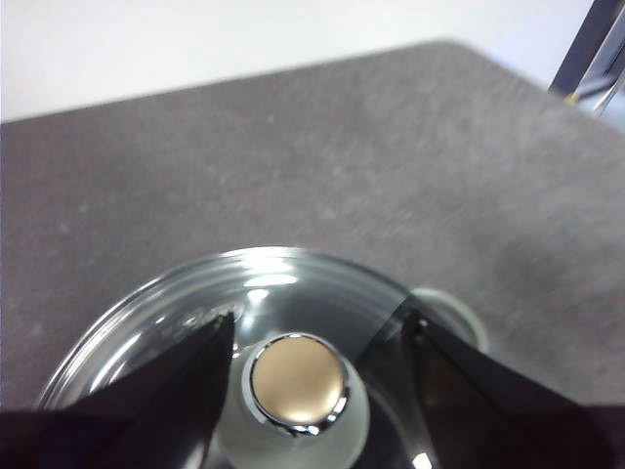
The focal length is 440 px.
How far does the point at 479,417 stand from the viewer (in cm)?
8.5

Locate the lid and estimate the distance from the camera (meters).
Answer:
[177, 313], 0.274 meters

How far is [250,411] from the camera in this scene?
179 mm

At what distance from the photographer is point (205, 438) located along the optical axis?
106mm

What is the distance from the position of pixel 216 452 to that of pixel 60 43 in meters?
0.561

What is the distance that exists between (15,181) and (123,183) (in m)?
0.117

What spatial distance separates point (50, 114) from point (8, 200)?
171 mm

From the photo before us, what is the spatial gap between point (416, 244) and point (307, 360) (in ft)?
1.168

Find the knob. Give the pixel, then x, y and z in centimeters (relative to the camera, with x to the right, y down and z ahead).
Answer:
[298, 384], at (-0.9, 6.3, 18.7)

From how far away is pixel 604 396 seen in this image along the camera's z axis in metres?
0.419

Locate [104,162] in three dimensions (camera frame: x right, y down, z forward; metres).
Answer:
(-0.266, -0.090, 0.551)

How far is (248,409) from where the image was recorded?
0.591 ft

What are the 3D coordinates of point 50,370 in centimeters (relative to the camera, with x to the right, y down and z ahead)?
(-22.2, 11.2, 36.7)

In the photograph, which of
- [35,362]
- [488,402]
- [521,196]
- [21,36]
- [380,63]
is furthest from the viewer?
[380,63]

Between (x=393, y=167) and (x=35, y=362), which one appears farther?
(x=393, y=167)

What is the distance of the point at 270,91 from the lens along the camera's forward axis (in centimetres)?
73.0

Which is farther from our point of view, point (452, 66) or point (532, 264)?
point (452, 66)

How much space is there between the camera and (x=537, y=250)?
1.801 ft

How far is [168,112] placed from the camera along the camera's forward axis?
64.6 cm
